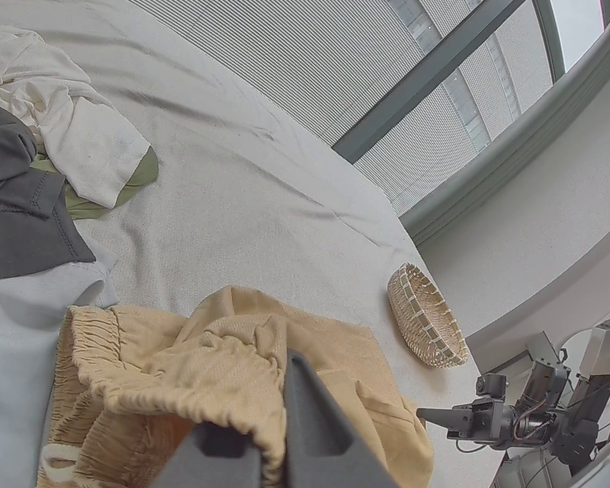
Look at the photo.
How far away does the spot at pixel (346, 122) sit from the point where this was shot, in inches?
55.5 inches.
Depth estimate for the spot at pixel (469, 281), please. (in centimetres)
180.0 centimetres.
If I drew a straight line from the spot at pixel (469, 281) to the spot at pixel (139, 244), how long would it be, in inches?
81.0 inches.
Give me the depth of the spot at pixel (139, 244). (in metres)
0.245 metres.
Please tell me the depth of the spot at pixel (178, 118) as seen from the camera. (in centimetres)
42.0 centimetres.
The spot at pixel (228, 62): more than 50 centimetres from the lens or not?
Yes.
